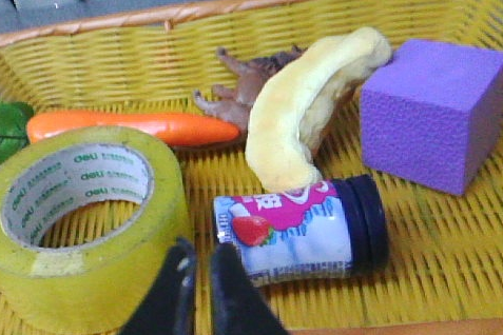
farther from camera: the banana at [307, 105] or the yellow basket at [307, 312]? the banana
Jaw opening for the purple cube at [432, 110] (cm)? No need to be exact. 8 centimeters
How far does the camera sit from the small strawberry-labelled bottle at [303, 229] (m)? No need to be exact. 0.24 meters
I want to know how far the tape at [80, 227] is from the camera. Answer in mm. 322 millimeters
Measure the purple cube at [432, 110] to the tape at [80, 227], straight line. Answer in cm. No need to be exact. 21 centimeters
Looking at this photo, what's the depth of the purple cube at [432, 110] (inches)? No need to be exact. 11 inches
